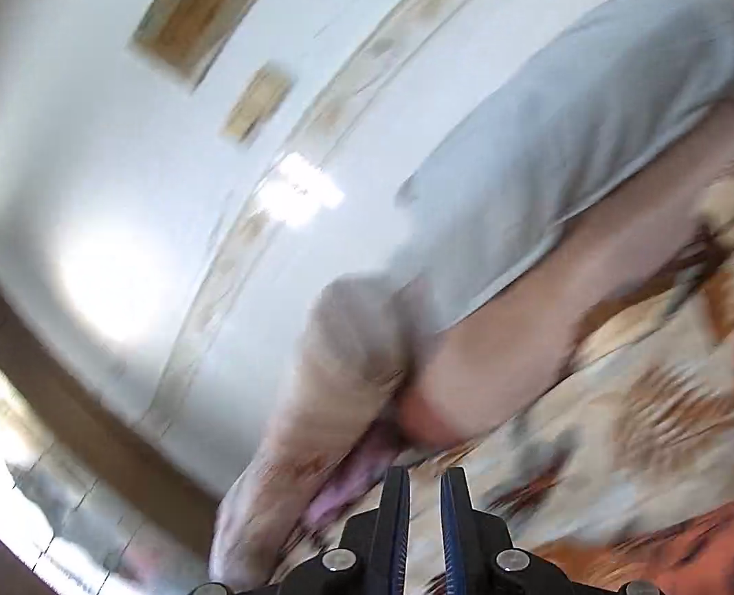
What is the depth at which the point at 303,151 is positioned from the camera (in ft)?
2.763

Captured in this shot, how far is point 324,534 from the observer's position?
68.8 cm

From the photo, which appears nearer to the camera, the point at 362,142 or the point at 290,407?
the point at 290,407

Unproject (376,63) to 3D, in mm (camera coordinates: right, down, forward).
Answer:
(4, -463, 739)

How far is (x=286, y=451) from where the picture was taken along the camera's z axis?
56.9 cm

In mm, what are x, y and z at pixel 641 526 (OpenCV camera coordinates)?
(215, 175, 244)

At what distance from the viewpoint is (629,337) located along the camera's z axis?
418 millimetres

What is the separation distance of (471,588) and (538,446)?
443mm

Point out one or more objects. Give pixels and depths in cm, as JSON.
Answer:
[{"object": "wall", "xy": [104, 157], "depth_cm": 96.5}]

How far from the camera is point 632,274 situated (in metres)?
0.430

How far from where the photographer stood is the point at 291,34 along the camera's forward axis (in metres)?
0.757

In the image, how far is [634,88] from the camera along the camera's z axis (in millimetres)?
354

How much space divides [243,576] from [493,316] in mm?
757

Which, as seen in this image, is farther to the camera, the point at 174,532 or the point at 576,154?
the point at 174,532

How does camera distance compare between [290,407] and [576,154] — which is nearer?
[576,154]

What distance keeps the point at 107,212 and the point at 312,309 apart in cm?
81.7

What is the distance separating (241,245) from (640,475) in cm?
90.2

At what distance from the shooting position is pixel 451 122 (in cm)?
74.5
